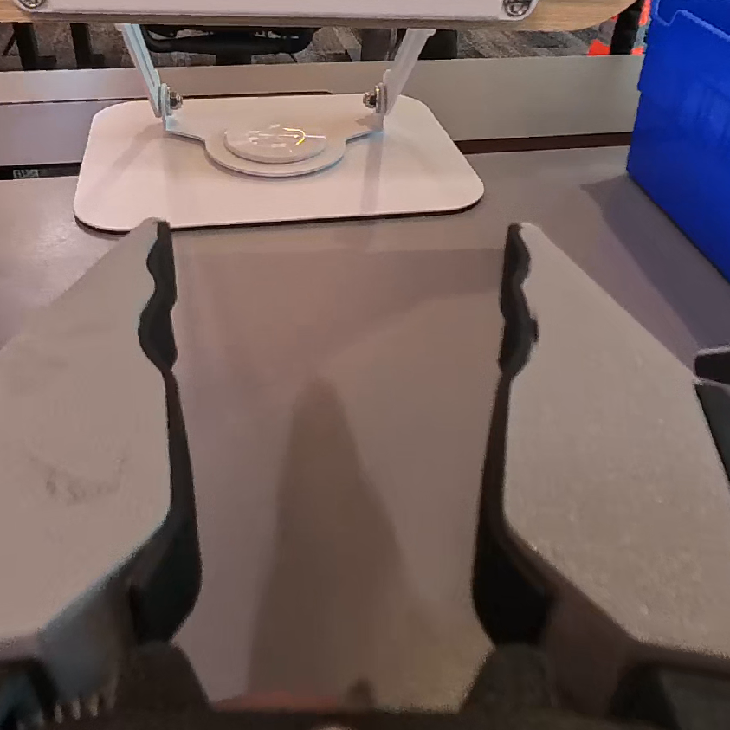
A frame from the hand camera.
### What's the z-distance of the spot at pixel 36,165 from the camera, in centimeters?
39.5 cm

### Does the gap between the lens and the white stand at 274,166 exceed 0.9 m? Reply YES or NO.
NO

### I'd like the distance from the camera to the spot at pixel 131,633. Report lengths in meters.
0.073 m

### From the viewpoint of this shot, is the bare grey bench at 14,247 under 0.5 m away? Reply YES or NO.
YES

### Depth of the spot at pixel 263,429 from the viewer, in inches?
10.1 in

